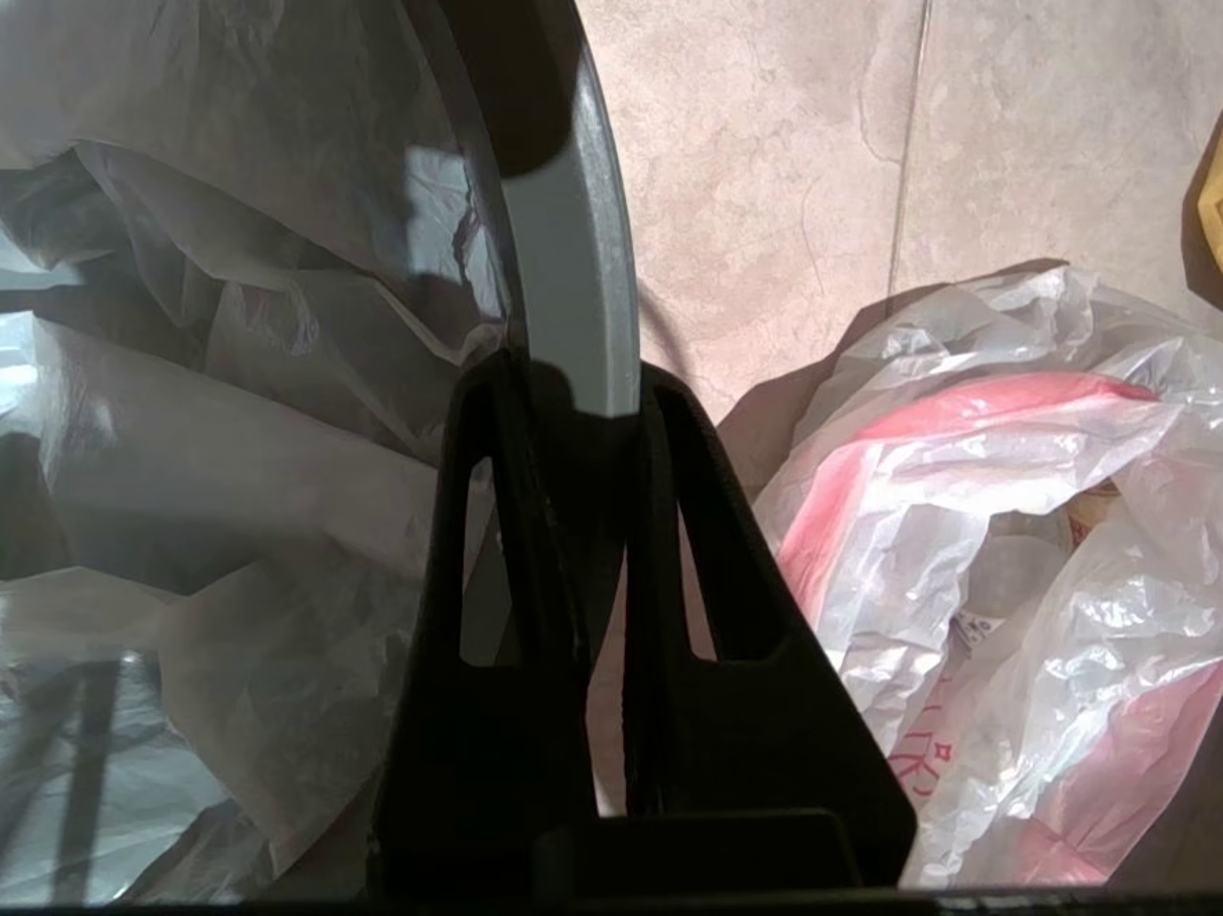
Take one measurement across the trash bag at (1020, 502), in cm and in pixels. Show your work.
Physical size: about 23.0 cm
Edge pixels: (936, 293), (1150, 824)
Size in pixels = sqrt((1150 - 936)^2 + (824 - 293)^2) = 573 px
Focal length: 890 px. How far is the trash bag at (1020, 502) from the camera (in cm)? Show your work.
Depth = focal length * physical size / size in pixels = 890 * 23.0 / 573 = 35.7 cm
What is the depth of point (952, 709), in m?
0.35
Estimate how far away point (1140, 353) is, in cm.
38.2
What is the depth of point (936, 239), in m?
0.42
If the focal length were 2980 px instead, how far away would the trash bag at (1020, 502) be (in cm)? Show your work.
Depth = focal length * physical size / size in pixels = 2980 * 23.0 / 573 = 119.6 cm
